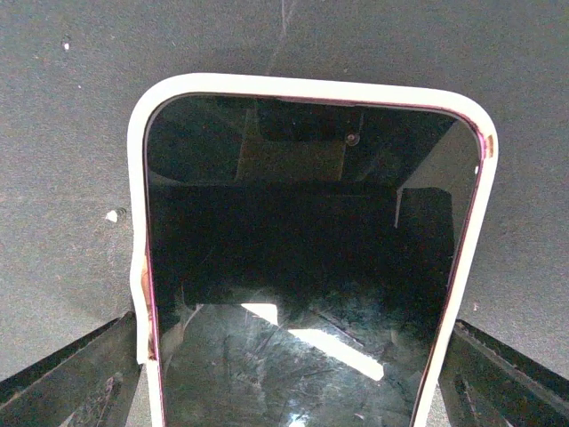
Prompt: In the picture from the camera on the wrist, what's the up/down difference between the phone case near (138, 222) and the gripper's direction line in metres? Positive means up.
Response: 0.037

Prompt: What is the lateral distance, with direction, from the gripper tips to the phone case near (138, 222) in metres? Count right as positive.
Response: -0.033

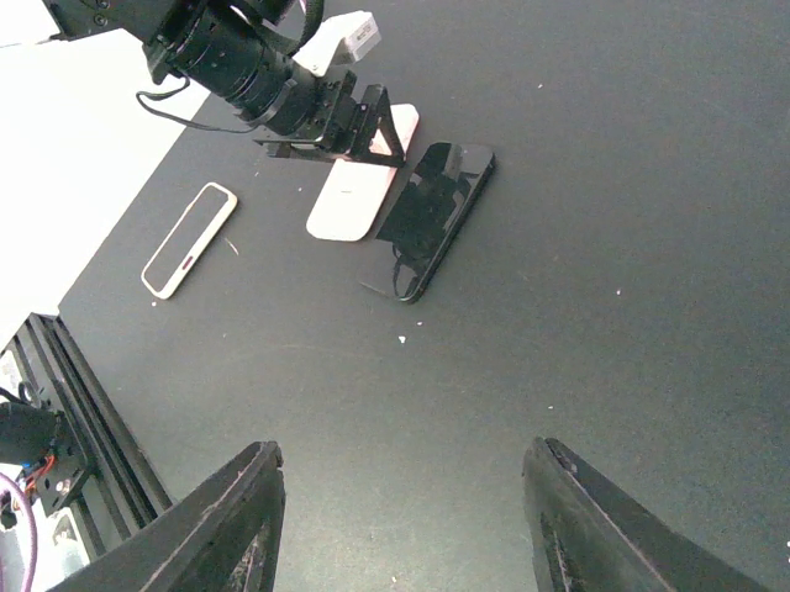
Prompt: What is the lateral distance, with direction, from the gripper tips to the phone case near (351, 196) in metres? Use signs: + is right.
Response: -0.047

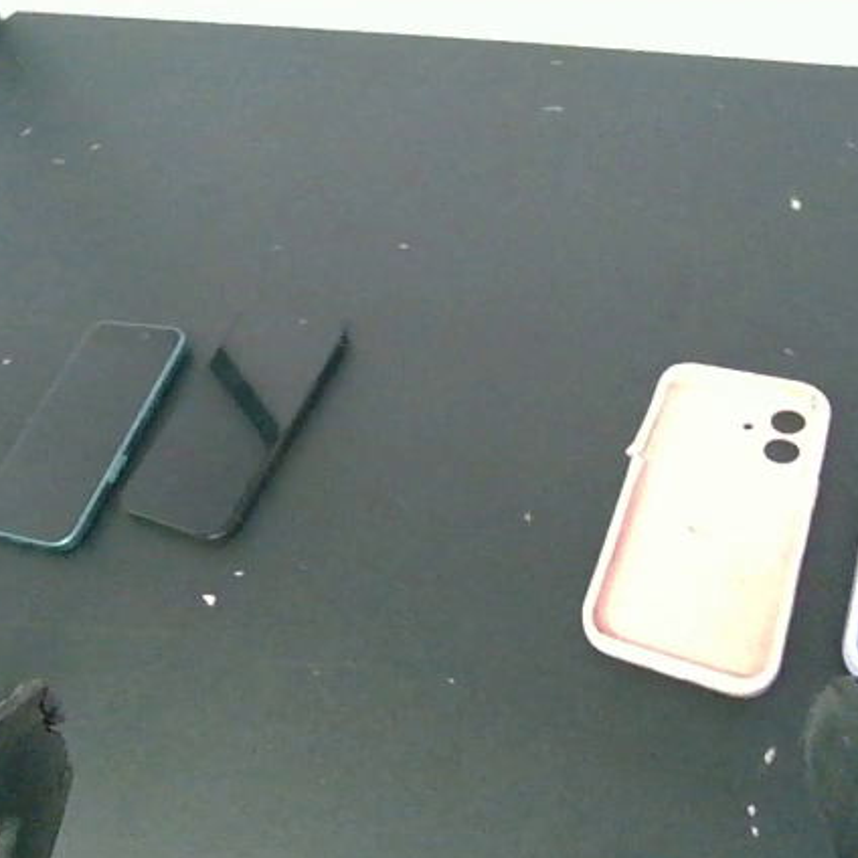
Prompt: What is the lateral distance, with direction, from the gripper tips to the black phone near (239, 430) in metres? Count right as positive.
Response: -0.100

